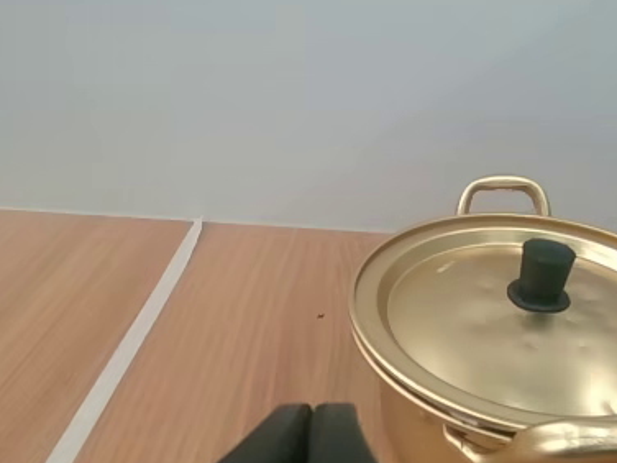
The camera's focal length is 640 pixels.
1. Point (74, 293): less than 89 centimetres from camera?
yes
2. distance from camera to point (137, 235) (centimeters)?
50 centimetres
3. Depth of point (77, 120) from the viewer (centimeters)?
50 centimetres
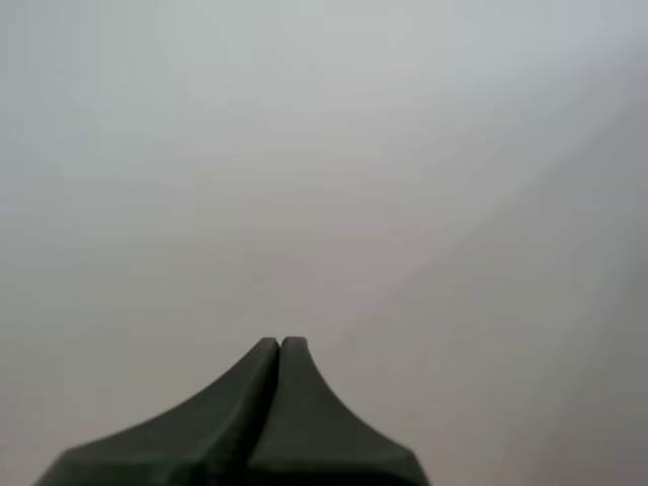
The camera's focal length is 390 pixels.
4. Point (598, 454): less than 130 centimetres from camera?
yes
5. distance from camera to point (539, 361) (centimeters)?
50 centimetres
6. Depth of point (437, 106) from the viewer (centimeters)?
41 centimetres
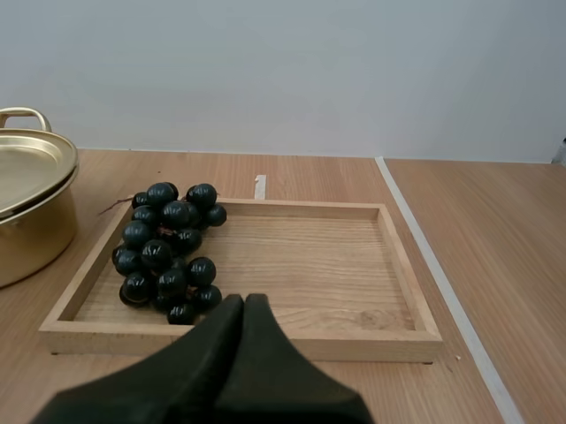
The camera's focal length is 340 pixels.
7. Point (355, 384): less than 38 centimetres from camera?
yes
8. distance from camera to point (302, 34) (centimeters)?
40 centimetres
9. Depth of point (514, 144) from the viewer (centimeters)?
48 centimetres
